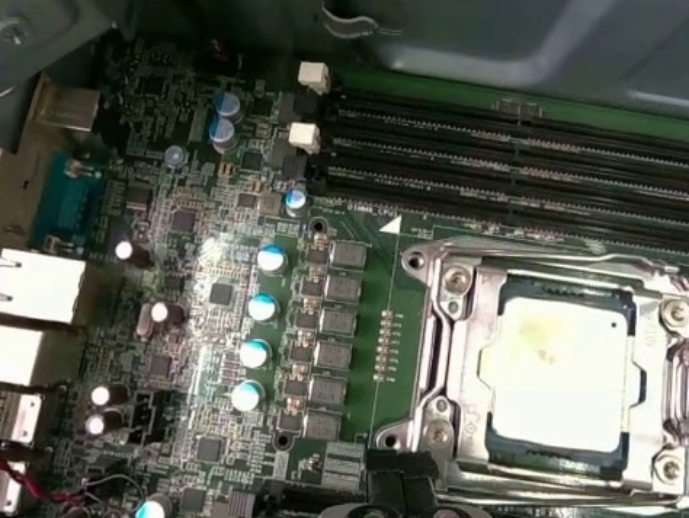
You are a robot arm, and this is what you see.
* **closer: the spot at x=396, y=50 or the spot at x=50, y=312:** the spot at x=50, y=312
* **sensor-to-spot at x=138, y=345 distance:** 17.9 cm
* **the spot at x=255, y=415 depth:** 17.6 cm
* **the spot at x=50, y=312 ↔ the spot at x=138, y=345 distance:** 3.4 cm
